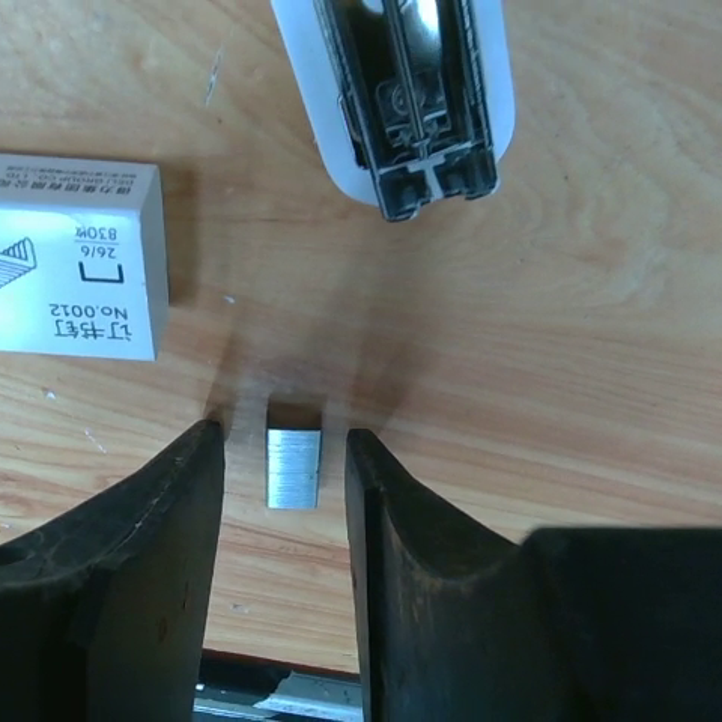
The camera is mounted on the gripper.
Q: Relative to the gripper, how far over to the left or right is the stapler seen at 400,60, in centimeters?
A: Right 1.6 cm
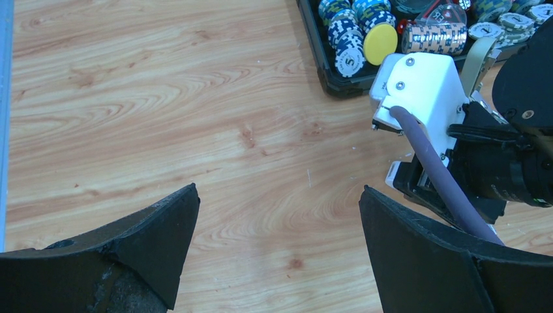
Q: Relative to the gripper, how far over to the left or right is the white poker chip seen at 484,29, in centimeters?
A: Right 27.1 cm
